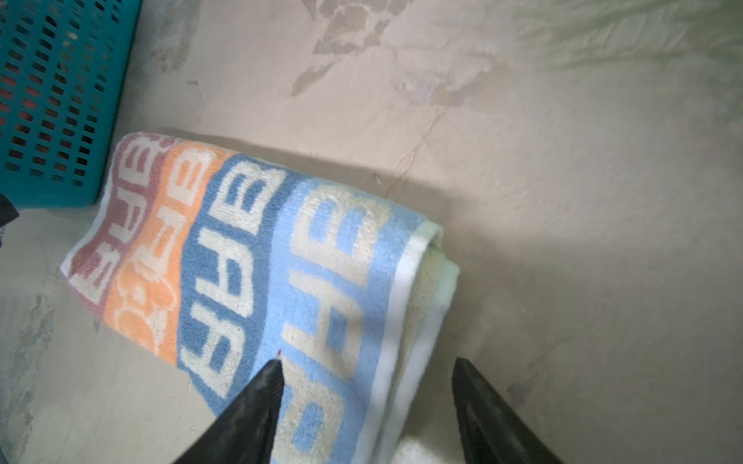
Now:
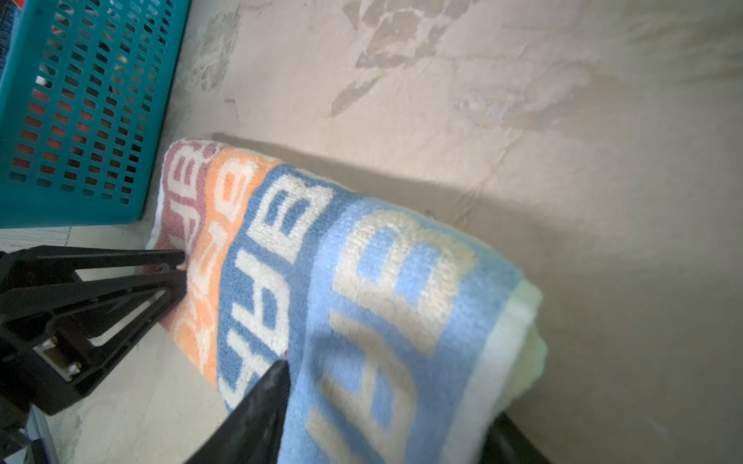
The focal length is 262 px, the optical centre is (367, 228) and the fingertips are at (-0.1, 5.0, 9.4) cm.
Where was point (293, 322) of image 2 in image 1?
[257, 285]
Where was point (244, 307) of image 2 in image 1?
[208, 280]
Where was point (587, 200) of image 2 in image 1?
[487, 158]
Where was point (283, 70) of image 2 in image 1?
[246, 54]
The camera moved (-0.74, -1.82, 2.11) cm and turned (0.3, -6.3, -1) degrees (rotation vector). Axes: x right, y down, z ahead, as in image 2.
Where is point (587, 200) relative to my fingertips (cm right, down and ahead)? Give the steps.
Same point in image 1: (487, 158)
Lens distortion: small
Corrected for the turn = (487, 158) rotated by (-0.3, 6.3, 1) degrees = (525, 158)
Parallax in x = 525 - 587 = -62 px
Pixels from centre = 525 - 367 = 158 px
Depth = (focal length * move right - pixels from centre * move ahead) / parallax = (262 * (-0.74) - 158 * 2.11) / (-62) = (-193.88 - 333.38) / (-62) = -527.26 / (-62) = 8.5 cm
Right of the camera = (x - centre x) * depth / focal length = (587 - 367) * 8.5 / 262 = 7.1 cm
Down from the camera = (y - centre y) * depth / focal length = (200 - 228) * 8.5 / 262 = -0.9 cm
Offset = (right, down, depth) - fingertips = (7.1, -0.9, 8.5) - (-0.1, 5.0, 9.4) = (7.2, -5.9, -0.9) cm
Between the fingers? no
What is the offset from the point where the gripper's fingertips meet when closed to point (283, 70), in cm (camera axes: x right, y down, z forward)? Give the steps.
Same point in image 1: (246, 54)
Lens distortion: small
Corrected for the turn = (246, 54) rotated by (-0.3, 6.3, 1) degrees = (283, 61)
Parallax in y = 61 - 70 = -9 px, too small to triangulate
Depth by eye: about 18.8 cm
Right of the camera: about -6.0 cm
Down from the camera: about -10.7 cm
Offset = (right, down, depth) - fingertips = (-6.0, -10.7, 18.8) - (-0.1, 5.0, 9.4) = (-5.9, -15.7, 9.4) cm
Between the fingers? no
